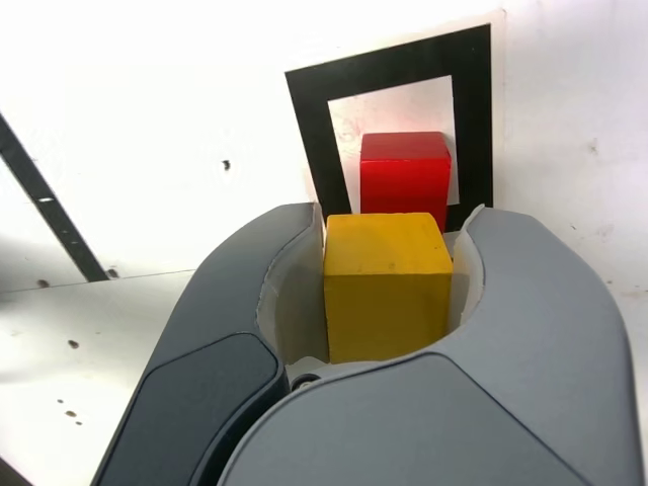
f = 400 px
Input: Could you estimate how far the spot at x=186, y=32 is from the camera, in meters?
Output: About 0.192 meters
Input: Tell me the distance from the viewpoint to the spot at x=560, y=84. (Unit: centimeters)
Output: About 18.5 centimeters
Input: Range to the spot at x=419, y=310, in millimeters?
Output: About 120 millimeters
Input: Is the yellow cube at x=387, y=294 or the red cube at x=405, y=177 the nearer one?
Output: The yellow cube
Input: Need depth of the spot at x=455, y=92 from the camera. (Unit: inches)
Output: About 7.6 inches
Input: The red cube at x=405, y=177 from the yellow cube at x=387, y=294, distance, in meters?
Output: About 0.076 meters
